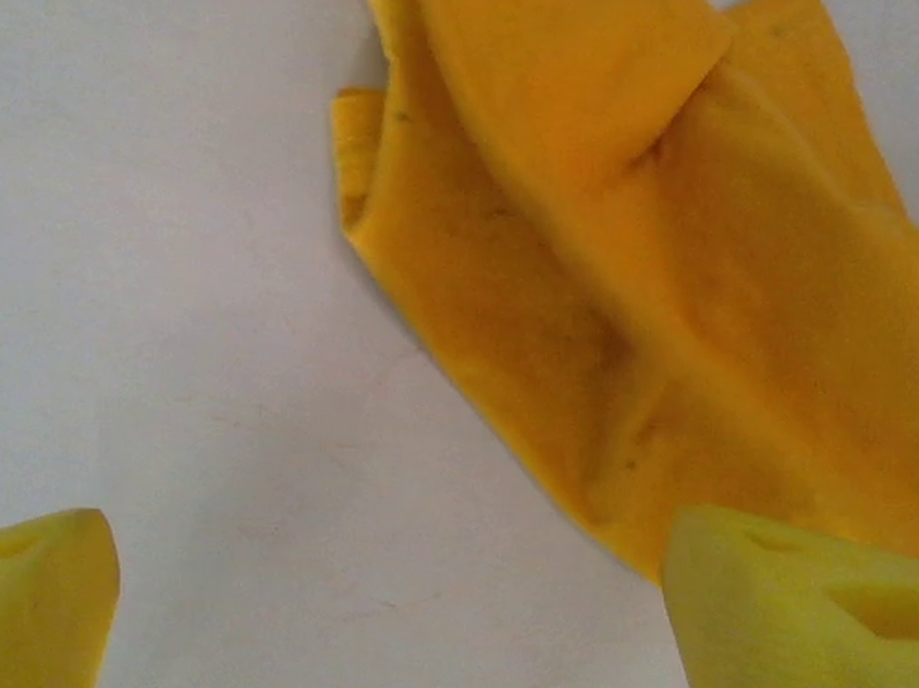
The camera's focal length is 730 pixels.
### How far is the orange cloth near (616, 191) from the end effector fingertips?
~4.7 in

